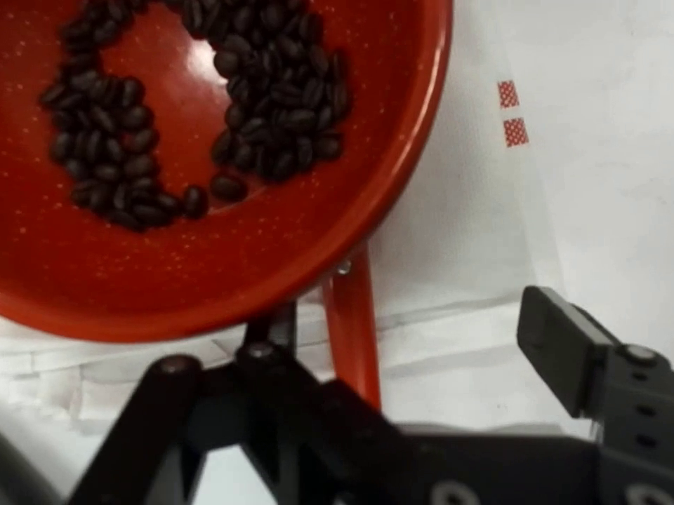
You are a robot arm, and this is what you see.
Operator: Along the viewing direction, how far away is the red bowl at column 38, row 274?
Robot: That's 15.3 cm.
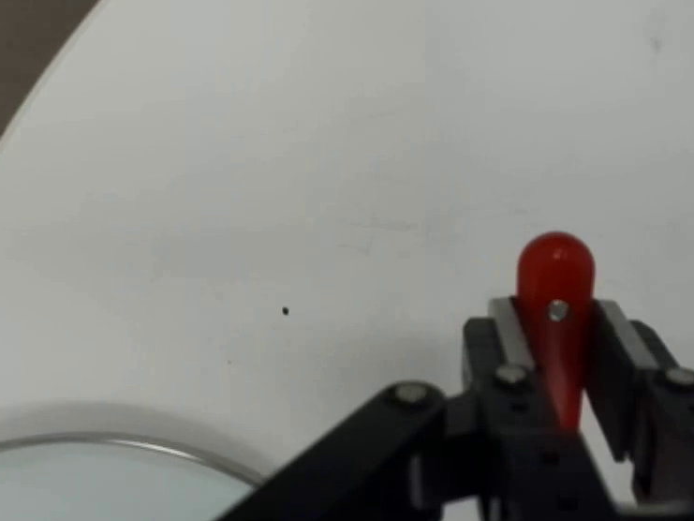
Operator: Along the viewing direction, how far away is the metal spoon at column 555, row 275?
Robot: That's 15.3 cm.
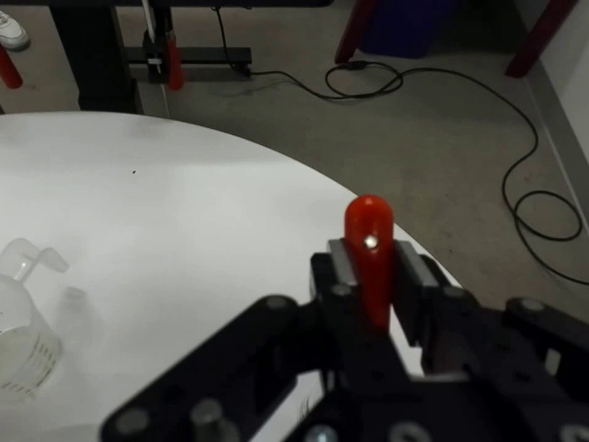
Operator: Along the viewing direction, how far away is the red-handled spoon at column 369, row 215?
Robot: That's 16.2 cm.
